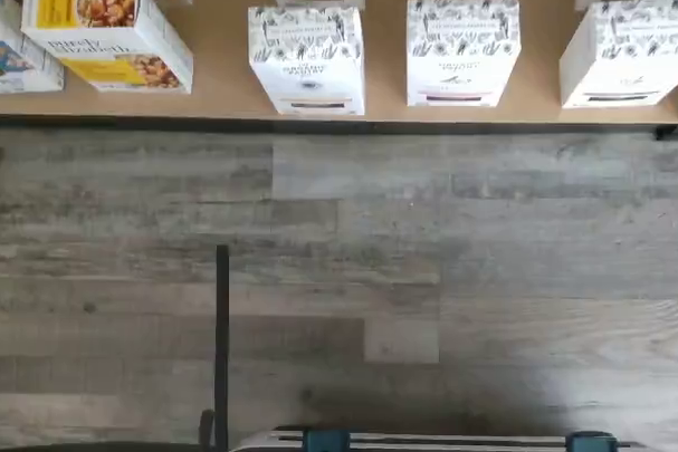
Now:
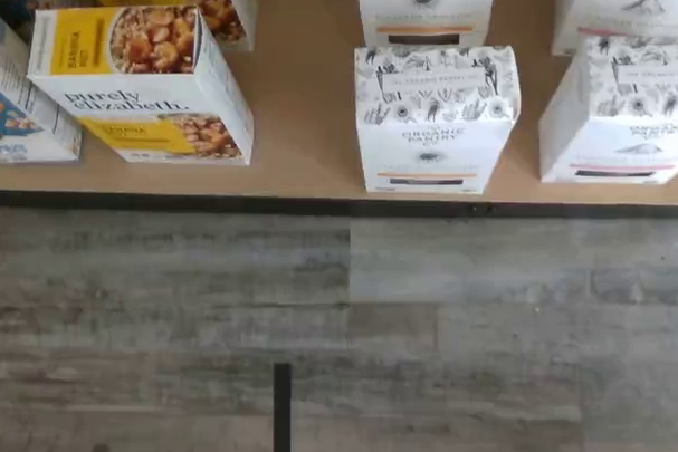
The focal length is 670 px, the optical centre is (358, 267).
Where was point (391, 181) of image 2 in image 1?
[292, 105]
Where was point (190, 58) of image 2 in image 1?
[132, 15]
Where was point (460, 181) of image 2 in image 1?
[342, 104]
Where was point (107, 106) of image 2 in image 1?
[78, 50]
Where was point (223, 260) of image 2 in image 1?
[176, 168]
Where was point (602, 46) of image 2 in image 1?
[418, 5]
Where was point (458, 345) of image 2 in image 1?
[352, 230]
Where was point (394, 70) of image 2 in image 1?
[275, 23]
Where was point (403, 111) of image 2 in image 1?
[281, 52]
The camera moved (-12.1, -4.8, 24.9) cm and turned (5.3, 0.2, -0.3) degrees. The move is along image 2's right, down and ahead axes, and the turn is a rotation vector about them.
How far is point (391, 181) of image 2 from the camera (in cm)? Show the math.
Match in image 1: (292, 105)
Lens distortion: small
With the camera's turn undone = (292, 105) rotated by (-5.3, -0.2, 0.3) degrees = (292, 169)
Parallax in x = 292 - 391 = -99 px
Pixels from centre = 292 - 358 = -66 px
Depth = (focal length * move right - pixels from centre * move ahead) / parallax = (670 * (-12.1) - (-66) * 24.9) / (-99) = (-8107 - (-1643.4)) / (-99) = -6463.6 / (-99) = 65.3 cm
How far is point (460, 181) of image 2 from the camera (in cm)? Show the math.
Match in image 1: (342, 104)
Lens distortion: small
With the camera's turn undone = (342, 104) rotated by (-5.3, -0.2, 0.3) degrees = (341, 168)
Parallax in x = 341 - 460 = -119 px
Pixels from centre = 341 - 358 = -17 px
Depth = (focal length * move right - pixels from centre * move ahead) / parallax = (670 * (-12.1) - (-17) * 24.9) / (-119) = (-8107 - (-423.3)) / (-119) = -7683.7 / (-119) = 64.6 cm
